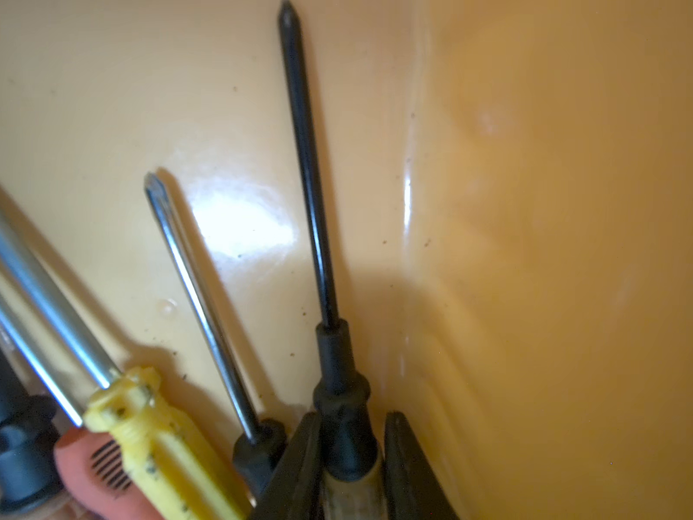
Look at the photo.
Robot, is the screwdriver at (352, 479) under 4 centimeters from your finger tips?
Answer: Yes.
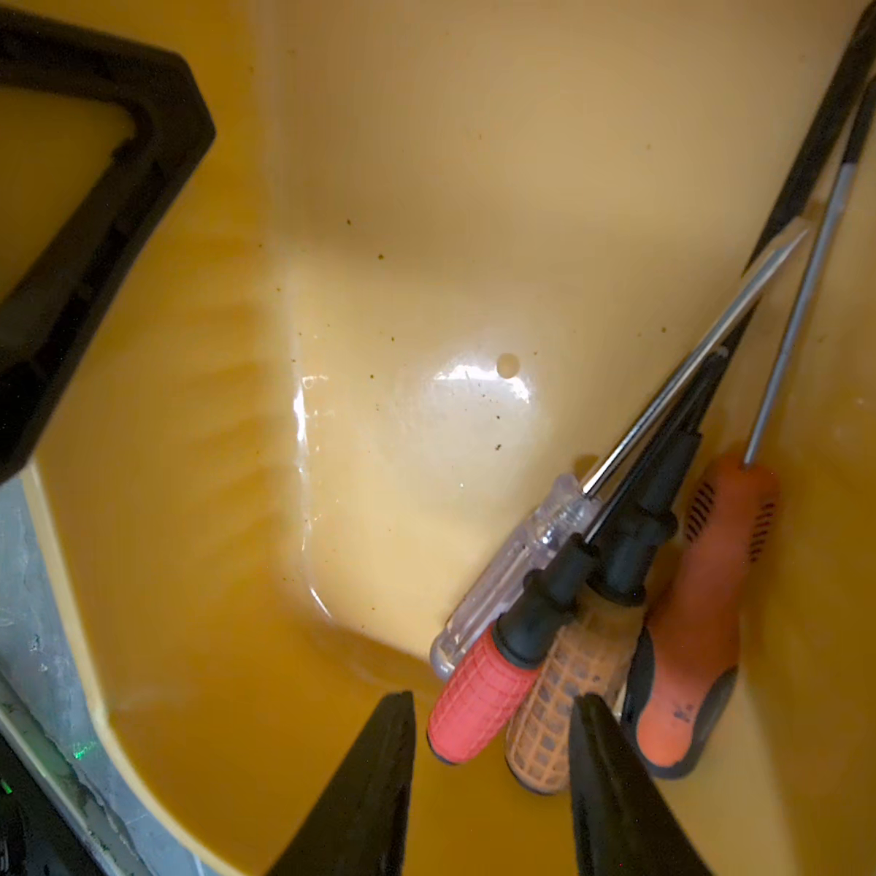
Robot, is the screwdriver at (682, 673) under 10 centimeters from your finger tips?
Answer: Yes.
